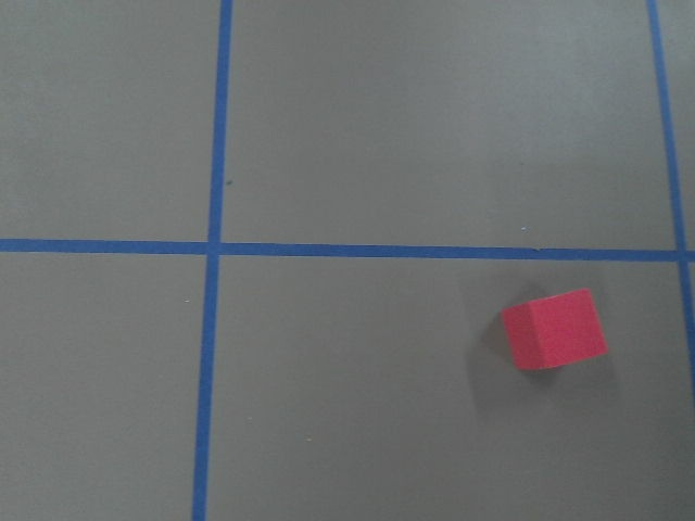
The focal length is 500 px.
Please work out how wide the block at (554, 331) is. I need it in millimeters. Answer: Best guess: 68 mm.
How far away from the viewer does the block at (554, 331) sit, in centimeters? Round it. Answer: Roughly 36 cm.
